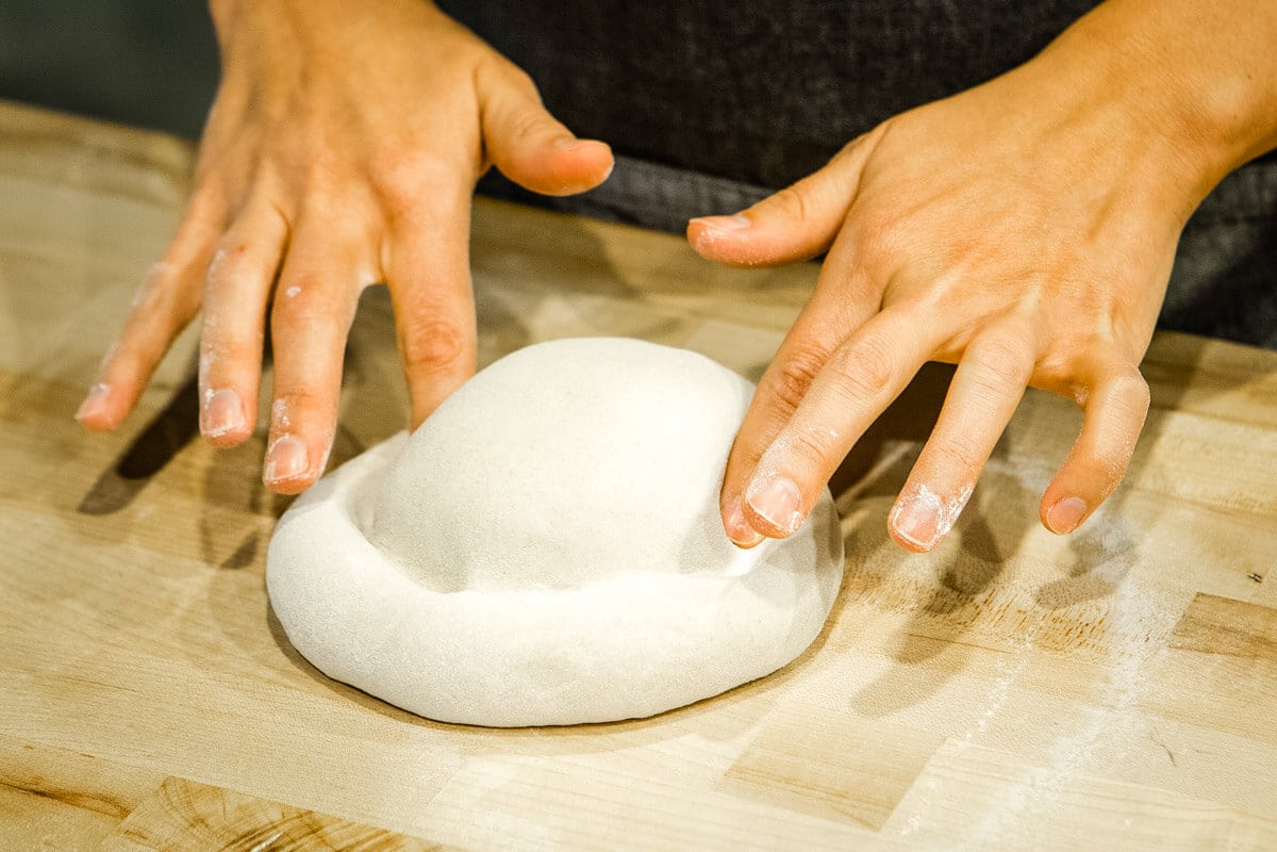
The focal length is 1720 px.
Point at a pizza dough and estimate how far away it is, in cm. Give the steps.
Position in the image: (553, 549)
Endpoints: (267, 578), (834, 518)
Size in the image = √((834 − 267)² + (578 − 518)²) = 570 px
Physical size ≈ 14.5 cm
Depth = focal length × physical size ÷ size in the image = 1720 × 14.5 ÷ 570 = 43.8 cm
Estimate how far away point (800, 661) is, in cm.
44.8
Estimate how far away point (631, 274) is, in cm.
61.0
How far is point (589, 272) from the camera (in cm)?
61.4
